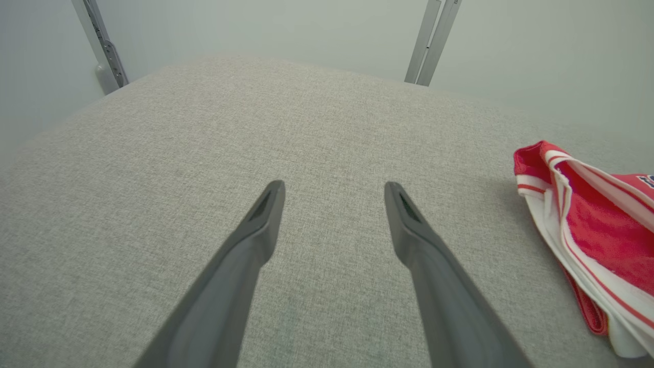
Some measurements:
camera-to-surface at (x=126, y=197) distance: 19.3 cm
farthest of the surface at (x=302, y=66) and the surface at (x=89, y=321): the surface at (x=302, y=66)
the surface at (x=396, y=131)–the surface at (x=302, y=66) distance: 21.9 cm
